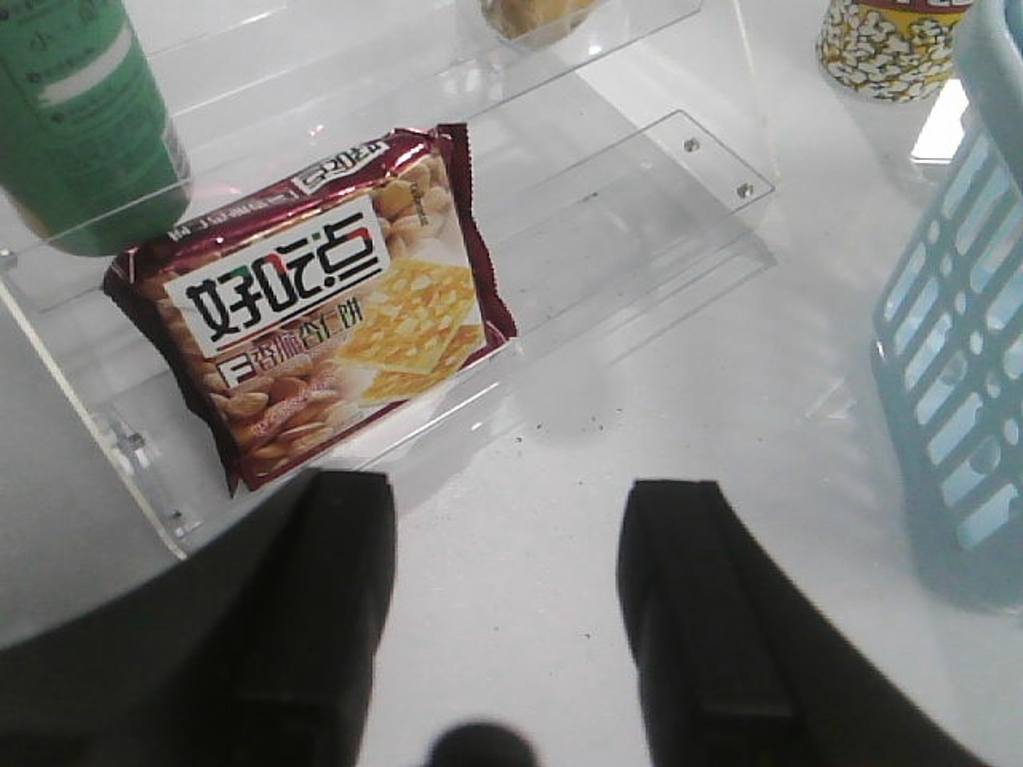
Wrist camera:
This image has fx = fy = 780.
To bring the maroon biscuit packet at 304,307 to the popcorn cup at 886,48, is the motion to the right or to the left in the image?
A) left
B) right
B

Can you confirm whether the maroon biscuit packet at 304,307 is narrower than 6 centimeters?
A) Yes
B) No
B

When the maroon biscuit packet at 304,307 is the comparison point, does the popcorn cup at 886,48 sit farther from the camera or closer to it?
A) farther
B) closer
A

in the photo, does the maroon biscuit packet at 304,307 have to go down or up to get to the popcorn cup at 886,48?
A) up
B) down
A

